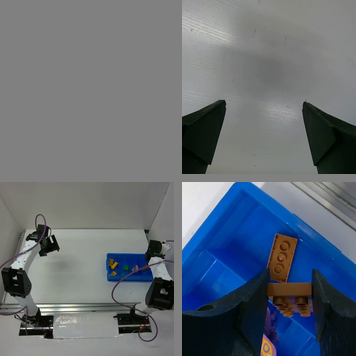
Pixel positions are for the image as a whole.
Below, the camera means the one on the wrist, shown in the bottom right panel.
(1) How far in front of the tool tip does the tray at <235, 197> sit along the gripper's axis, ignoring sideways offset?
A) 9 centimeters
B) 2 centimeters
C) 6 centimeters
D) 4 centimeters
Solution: A
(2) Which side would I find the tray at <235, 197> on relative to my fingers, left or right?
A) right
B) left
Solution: B
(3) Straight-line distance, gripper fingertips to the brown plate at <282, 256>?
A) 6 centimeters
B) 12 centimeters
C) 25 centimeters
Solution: B
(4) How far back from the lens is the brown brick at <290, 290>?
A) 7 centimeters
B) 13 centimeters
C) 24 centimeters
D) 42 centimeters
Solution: B
